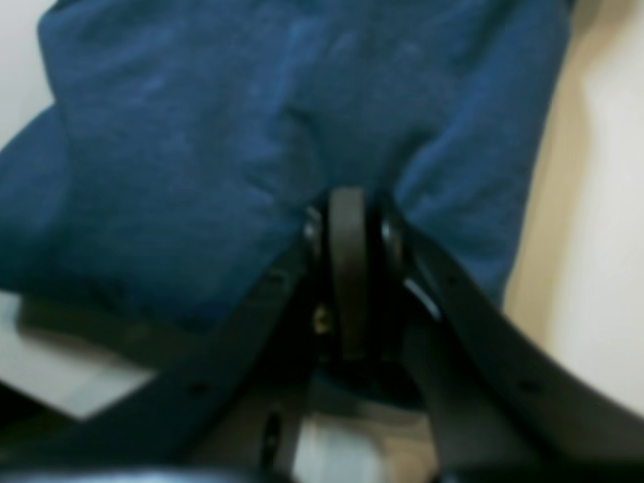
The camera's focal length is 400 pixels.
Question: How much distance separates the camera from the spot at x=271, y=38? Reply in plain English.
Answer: 0.139 m from the camera.

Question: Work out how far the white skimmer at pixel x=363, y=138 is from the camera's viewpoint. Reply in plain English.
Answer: I can't tell, because I don't see any white skimmer.

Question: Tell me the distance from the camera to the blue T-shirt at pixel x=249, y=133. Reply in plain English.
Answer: Roughly 0.130 m.

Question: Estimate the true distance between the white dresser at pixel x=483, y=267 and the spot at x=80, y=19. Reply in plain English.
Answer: The camera can't see the white dresser from here.

